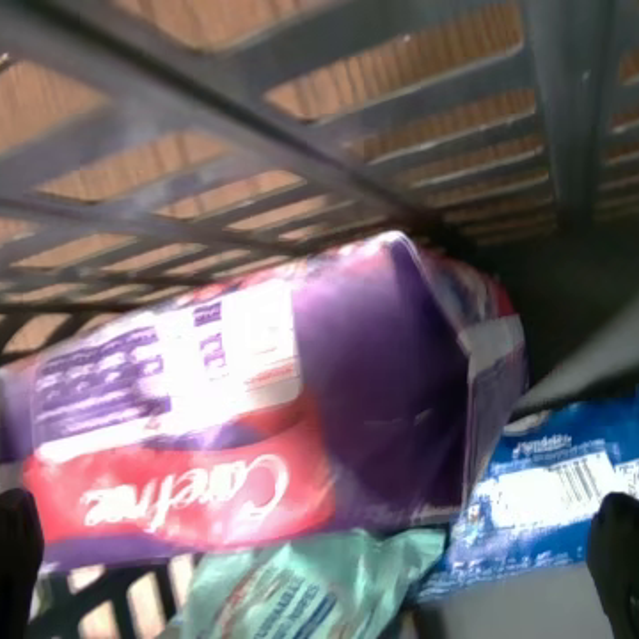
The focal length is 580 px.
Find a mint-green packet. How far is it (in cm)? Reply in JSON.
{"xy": [316, 586], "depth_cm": 18.8}
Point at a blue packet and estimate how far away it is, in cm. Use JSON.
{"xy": [597, 449], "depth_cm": 18.1}
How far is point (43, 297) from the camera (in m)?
0.15
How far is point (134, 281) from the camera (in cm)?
15.6
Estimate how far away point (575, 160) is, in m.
0.12
